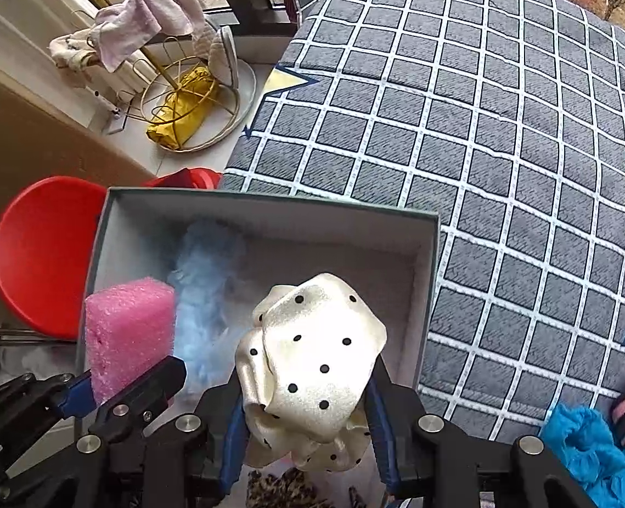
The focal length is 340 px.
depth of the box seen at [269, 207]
~18.0 cm
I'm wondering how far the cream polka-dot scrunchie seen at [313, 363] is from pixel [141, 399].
~8.2 cm
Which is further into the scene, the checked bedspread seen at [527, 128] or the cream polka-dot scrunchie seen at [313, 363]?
The checked bedspread
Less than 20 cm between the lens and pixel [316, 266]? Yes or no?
No
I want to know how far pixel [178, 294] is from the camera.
~22.5 cm
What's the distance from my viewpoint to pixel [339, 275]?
~24.6 cm
